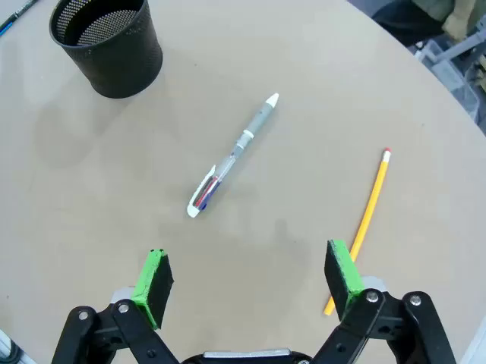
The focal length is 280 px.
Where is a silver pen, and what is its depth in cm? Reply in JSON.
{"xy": [198, 202], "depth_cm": 23.8}
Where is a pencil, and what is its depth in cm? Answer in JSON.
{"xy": [383, 166], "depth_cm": 27.1}
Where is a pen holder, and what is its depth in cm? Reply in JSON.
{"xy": [114, 42], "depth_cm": 15.9}
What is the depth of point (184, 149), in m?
0.248
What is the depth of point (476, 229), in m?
0.294
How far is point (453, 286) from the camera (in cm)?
28.0
